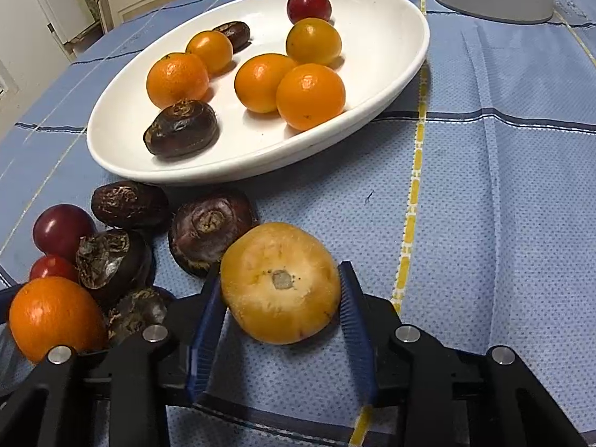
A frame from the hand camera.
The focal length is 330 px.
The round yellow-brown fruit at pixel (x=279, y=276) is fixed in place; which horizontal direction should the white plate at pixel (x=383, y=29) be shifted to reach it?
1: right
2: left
2: left
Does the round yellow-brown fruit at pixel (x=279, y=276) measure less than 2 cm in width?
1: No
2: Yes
1: No
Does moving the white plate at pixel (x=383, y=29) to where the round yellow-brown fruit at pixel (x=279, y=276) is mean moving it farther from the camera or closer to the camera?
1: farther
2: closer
2: closer
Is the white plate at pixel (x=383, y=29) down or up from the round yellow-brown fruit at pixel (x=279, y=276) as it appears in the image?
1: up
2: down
1: up
